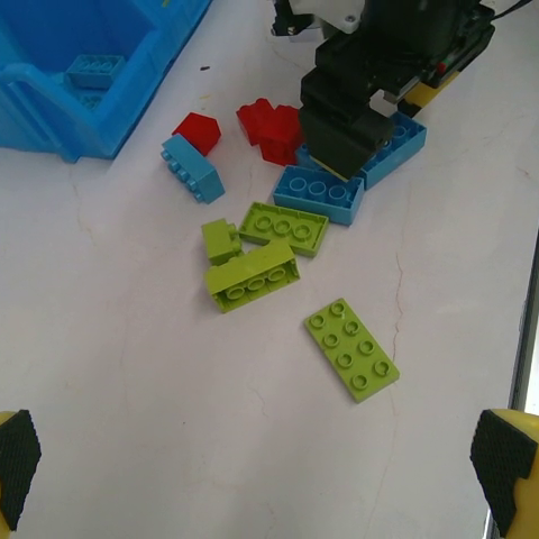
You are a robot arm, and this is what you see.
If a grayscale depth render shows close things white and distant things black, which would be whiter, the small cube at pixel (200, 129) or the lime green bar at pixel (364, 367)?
the lime green bar
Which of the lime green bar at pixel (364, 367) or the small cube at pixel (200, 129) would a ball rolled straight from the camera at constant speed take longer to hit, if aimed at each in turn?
the small cube
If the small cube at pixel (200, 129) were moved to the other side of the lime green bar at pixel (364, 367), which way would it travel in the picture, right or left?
right
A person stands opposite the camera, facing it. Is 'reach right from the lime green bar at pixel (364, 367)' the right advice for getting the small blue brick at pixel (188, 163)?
yes
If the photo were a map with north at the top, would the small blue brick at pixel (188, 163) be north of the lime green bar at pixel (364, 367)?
yes
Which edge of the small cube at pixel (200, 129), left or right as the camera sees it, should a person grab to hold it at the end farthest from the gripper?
left
